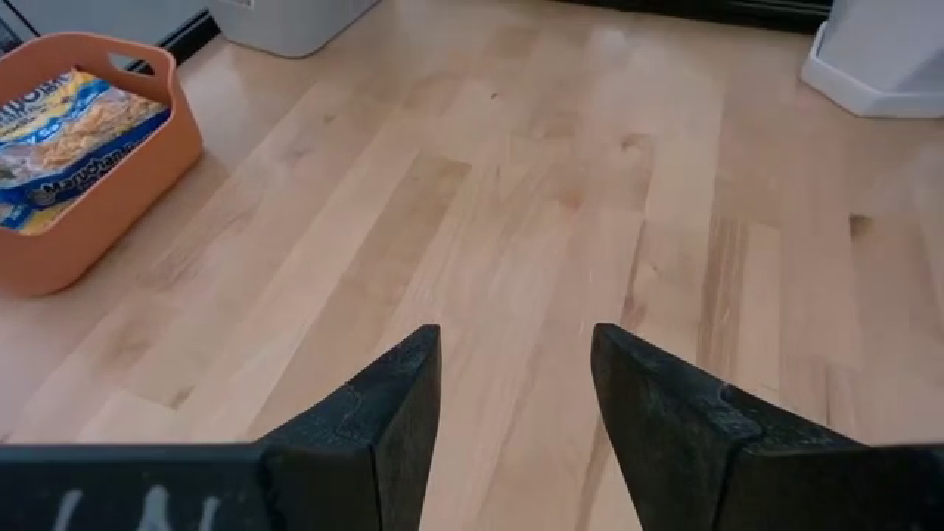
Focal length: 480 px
how much further forward from fingertips to the orange bin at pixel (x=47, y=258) Answer: 19.3 centimetres
sideways offset the orange bin vs gripper Answer: left 28.8 centimetres
